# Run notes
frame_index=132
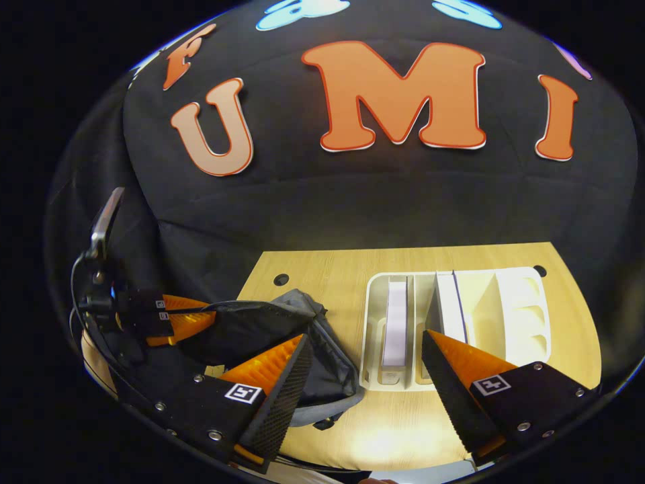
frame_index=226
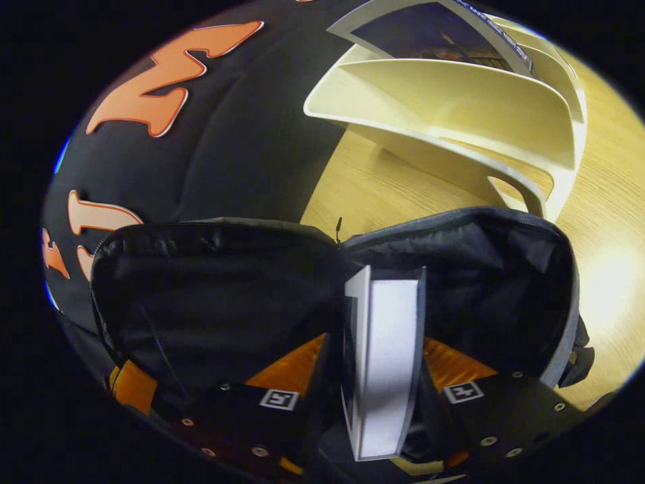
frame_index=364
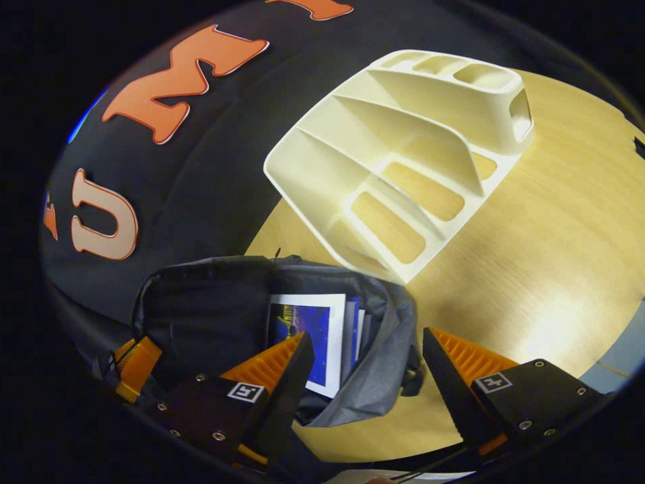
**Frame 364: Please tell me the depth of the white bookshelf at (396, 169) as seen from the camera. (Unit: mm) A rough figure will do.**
346

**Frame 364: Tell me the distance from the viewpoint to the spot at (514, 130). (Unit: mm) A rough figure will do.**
149

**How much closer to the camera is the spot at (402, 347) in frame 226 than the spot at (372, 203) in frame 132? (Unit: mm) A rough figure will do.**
479

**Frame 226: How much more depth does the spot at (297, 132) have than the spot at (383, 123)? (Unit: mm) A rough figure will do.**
211

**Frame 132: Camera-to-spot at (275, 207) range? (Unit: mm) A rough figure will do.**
632

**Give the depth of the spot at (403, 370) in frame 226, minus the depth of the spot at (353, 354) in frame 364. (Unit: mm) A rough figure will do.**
-184

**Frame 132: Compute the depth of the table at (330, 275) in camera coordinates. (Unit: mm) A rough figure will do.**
686

